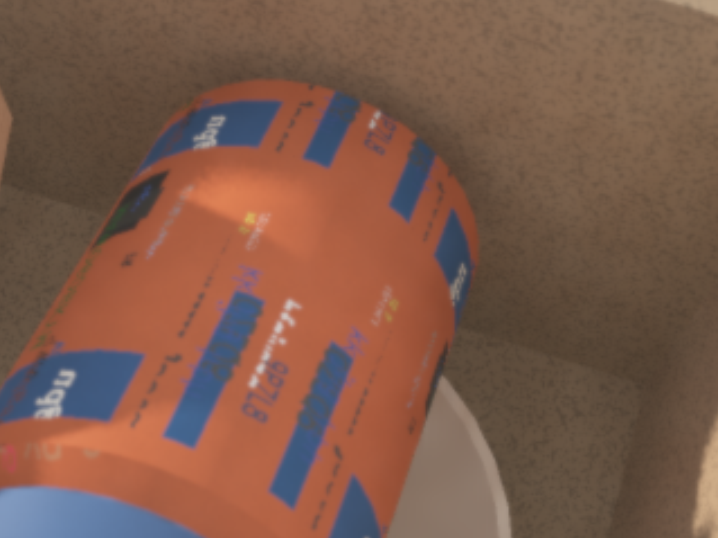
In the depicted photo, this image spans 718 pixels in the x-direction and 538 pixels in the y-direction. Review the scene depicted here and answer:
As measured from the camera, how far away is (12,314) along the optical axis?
397mm

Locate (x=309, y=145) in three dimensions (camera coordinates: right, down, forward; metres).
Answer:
(-0.010, -0.026, 0.287)

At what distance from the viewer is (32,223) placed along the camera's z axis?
40.9cm

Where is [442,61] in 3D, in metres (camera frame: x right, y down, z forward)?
(0.017, -0.043, 0.288)

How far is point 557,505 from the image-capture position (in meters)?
0.381

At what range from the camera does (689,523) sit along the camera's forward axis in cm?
27.5

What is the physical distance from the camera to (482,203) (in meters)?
0.335

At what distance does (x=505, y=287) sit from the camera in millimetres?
370

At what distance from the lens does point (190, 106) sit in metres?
0.311

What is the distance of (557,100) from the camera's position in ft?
0.942

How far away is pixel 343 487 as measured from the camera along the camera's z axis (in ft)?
0.814
